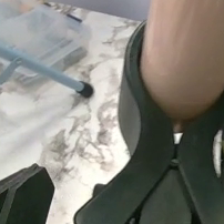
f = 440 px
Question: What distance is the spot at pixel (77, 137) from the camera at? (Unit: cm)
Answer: ~57.0 centimeters

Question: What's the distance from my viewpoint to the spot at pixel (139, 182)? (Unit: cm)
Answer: ~13.6 centimeters

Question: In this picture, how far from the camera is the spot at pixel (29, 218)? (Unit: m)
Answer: ~0.138 meters

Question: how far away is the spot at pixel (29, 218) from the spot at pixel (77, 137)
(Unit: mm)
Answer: ~432 millimeters

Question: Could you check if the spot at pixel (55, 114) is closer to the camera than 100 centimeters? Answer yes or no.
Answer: yes

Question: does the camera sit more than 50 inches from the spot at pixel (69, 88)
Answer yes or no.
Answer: no

